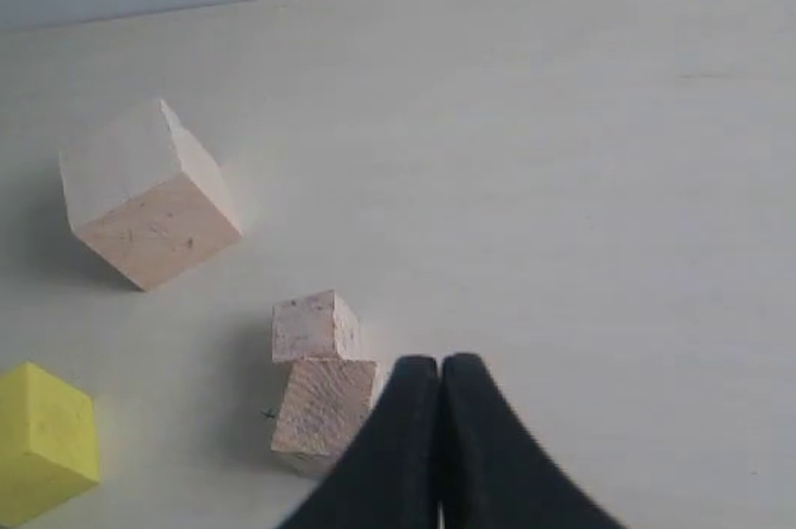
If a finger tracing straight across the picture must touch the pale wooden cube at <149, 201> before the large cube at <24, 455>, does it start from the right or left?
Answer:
Right
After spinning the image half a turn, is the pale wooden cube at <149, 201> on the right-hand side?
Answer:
Yes
